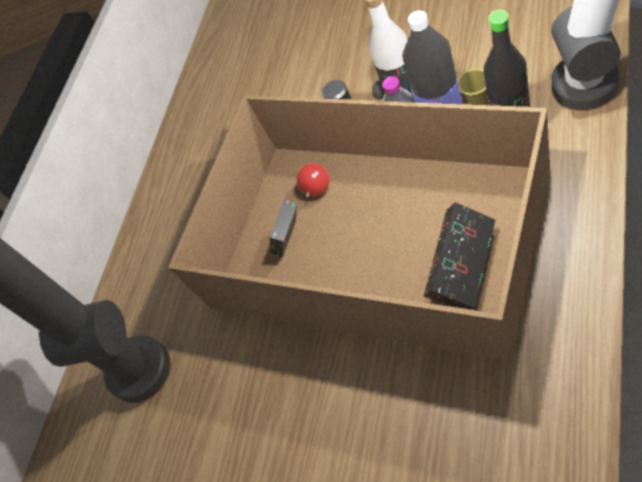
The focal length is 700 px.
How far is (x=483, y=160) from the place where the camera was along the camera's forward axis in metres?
1.364

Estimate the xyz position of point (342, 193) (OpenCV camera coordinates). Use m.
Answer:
(0.045, -0.097, 1.446)

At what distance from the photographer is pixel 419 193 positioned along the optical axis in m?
1.387

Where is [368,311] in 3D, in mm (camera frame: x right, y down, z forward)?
(80, 117, 1161)

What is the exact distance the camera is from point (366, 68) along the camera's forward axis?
1.610m

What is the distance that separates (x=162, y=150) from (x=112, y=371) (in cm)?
60.2

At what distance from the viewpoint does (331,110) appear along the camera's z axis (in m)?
1.377

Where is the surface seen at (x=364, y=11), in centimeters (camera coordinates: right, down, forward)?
(10.7, -55.5, 170.7)

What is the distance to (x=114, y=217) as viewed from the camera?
1.577 metres

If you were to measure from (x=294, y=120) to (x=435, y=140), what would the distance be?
0.971 feet

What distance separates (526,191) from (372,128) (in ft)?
1.239

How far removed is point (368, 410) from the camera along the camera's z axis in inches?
47.14

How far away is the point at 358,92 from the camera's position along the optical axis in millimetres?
1580

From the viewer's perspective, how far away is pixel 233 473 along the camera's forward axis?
1.217m

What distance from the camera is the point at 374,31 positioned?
1328mm

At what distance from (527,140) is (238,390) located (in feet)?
2.301
